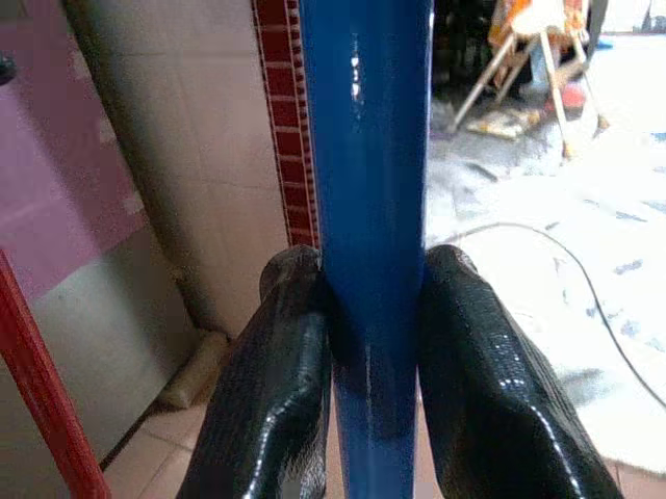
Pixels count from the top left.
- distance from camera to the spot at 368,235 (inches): 2.8
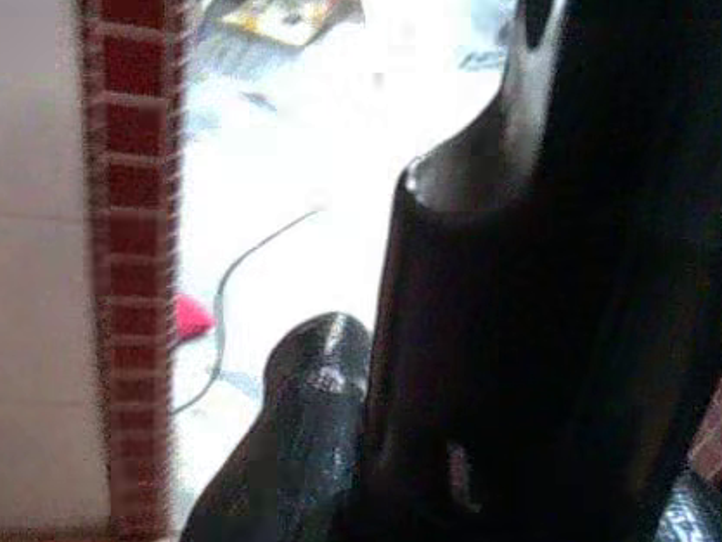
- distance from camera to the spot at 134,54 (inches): 20.2
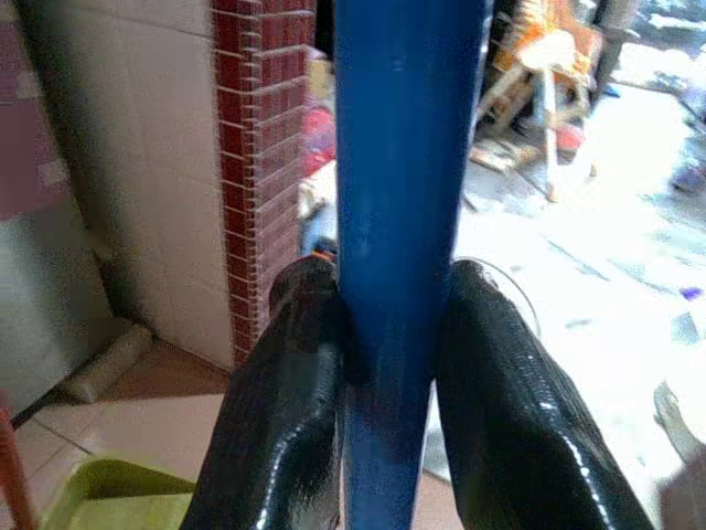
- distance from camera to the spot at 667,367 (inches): 46.5
